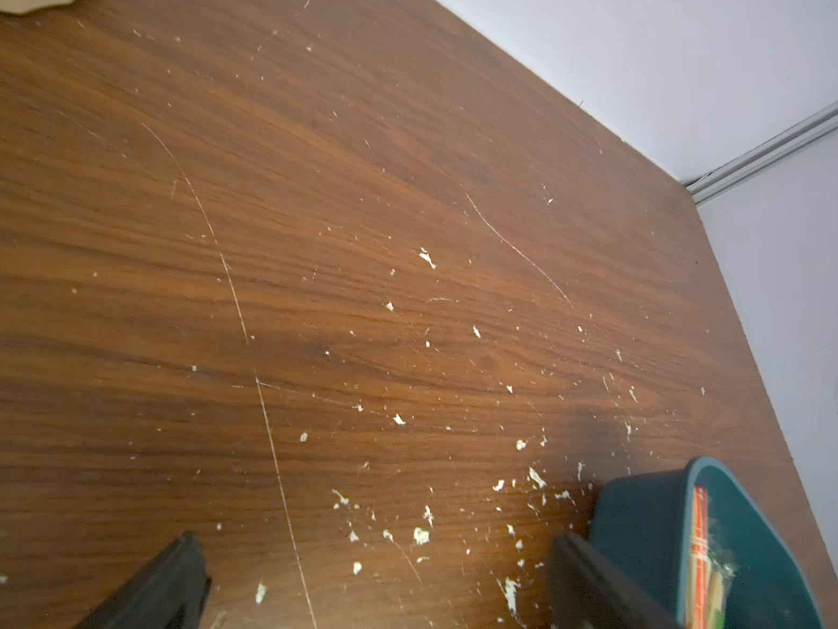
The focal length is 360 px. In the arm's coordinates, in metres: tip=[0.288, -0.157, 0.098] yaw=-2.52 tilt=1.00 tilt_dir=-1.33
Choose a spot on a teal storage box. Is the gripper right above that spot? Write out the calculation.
Teal storage box: pixel (639, 533)
Where the gripper would land: (281, 525)
Offset right in the picture ≈ 0.195 m
Offset up in the picture ≈ -0.007 m
Picture right, in the arm's axes = (cos(yaw), sin(yaw)) = (cos(-2.52), sin(-2.52)) = (-0.813, -0.582)
Picture up, in the arm's axes = (-sin(yaw), cos(yaw)) = (0.582, -0.813)
Move = offset right × picture right + offset up × picture up = 0.195 × (-0.813, -0.582) + (-0.007) × (0.582, -0.813) = (-0.163, -0.108) m
New position = tip + move = (0.288, -0.157) + (-0.163, -0.108) = (0.125, -0.265) m
Distance to move = √((-0.163)² + (-0.108)²) = 0.196 m
Lined up (within 0.02 m)? 0.196 ≥ 0.02, so no
